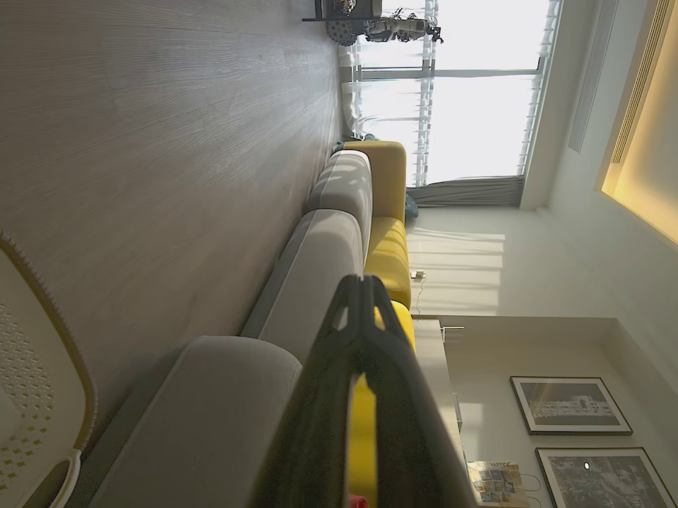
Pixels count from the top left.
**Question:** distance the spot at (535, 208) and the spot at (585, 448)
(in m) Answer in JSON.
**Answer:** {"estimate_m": 2.979}

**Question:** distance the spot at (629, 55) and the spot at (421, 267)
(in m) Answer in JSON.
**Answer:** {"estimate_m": 2.666}

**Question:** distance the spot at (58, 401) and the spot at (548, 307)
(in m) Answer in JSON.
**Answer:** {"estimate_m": 2.882}

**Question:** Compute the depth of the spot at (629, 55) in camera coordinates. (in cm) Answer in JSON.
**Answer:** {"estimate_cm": 271.4}

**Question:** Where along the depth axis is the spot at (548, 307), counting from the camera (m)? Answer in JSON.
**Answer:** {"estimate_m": 2.534}

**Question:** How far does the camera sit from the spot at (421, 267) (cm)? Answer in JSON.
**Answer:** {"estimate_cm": 293.7}

